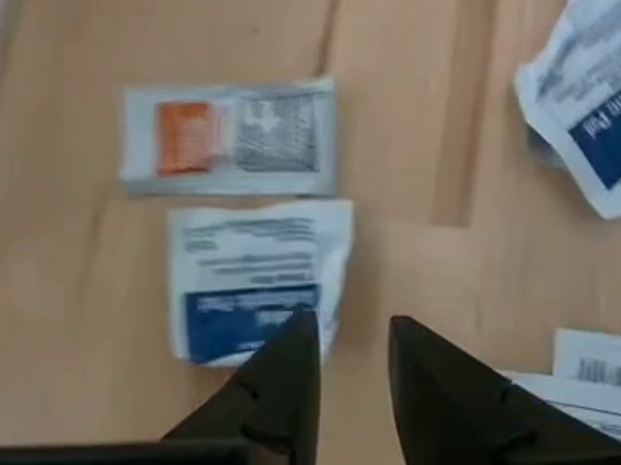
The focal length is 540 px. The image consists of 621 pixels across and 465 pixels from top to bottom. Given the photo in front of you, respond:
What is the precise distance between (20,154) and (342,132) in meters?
0.09

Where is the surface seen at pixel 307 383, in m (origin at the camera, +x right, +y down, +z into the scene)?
(0.000, 0.021, 0.076)

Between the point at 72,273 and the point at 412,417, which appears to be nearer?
the point at 412,417

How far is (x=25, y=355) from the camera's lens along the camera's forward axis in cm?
15.1

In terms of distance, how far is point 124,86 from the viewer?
0.15m

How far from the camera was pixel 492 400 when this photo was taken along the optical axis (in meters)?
0.07

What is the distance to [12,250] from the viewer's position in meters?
0.15

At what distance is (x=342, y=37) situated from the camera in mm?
153

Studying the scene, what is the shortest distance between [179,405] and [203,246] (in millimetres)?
45

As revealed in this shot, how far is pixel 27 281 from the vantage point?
0.499 ft

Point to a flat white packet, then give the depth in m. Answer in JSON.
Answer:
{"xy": [258, 278], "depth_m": 0.150}

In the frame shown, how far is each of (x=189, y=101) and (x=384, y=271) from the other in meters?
0.07

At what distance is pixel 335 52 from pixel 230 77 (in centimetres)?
3.0

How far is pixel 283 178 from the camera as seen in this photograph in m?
0.15

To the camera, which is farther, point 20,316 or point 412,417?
point 20,316

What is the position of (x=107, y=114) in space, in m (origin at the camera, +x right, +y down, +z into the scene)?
(-0.058, -0.034, 0.155)

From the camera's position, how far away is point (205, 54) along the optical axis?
0.508 feet
